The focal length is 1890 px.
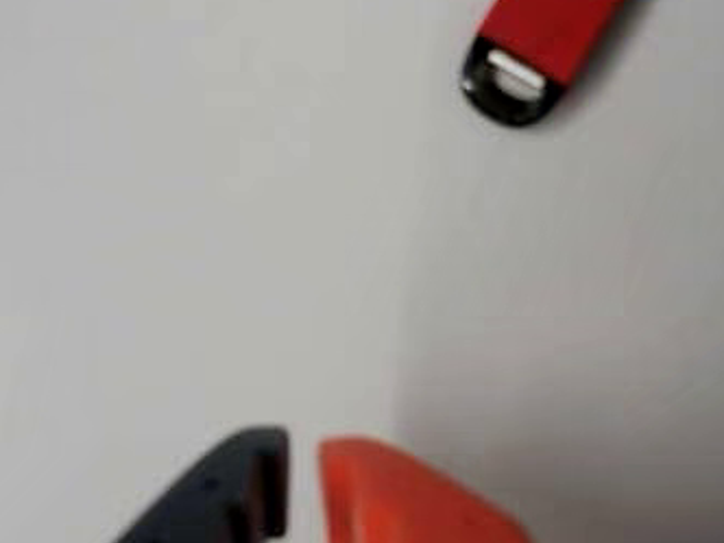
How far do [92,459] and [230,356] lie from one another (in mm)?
14

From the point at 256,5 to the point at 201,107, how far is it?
0.033 feet

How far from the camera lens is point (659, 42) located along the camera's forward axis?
16.2 centimetres

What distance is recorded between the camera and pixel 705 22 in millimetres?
162

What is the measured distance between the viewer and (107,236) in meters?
0.160

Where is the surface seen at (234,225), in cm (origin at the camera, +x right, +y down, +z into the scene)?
(-1.1, -0.4, 16.0)

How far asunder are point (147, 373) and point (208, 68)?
1.06 inches

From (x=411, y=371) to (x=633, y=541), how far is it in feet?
0.076

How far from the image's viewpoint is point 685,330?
0.160 metres

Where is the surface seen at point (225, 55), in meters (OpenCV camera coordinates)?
(-0.012, -0.019, 0.162)

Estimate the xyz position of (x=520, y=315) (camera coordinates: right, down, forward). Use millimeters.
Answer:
(13, 4, 159)

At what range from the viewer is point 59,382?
159mm

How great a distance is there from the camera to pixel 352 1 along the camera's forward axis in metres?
0.162

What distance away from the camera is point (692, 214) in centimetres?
16.1

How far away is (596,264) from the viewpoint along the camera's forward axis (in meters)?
0.160

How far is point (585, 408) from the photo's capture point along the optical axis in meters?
0.158
